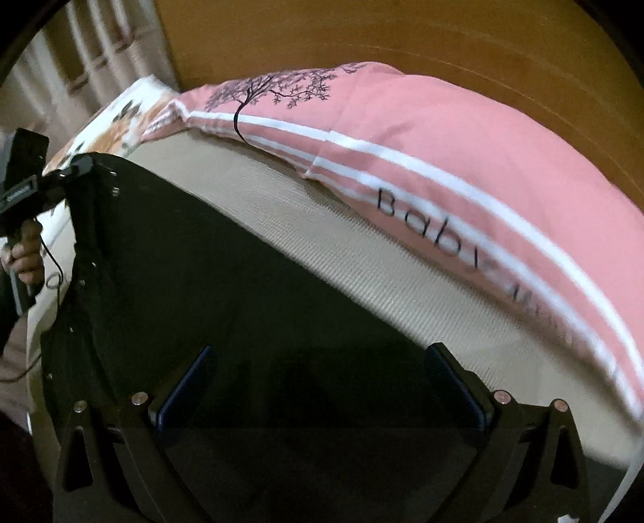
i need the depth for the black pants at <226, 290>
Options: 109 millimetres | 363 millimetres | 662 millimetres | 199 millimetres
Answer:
199 millimetres
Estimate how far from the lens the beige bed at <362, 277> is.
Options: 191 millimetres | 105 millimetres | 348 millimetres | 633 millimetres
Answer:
191 millimetres
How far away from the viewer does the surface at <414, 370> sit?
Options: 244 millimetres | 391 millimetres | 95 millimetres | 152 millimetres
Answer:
152 millimetres
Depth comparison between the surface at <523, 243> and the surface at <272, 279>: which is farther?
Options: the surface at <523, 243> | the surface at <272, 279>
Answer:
the surface at <272, 279>
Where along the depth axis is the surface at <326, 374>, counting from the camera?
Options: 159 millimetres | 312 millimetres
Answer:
159 millimetres
